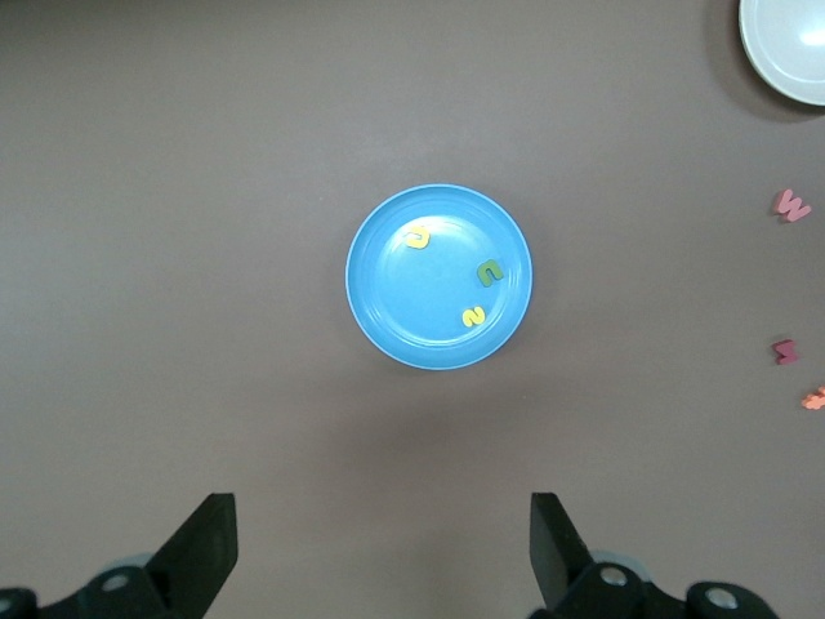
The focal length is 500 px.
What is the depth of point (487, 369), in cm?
56.9
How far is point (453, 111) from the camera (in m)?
0.530
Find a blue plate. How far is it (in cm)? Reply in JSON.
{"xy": [413, 311], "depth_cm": 55.5}
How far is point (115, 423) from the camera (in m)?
0.588
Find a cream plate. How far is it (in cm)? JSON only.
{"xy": [788, 39], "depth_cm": 50.4}
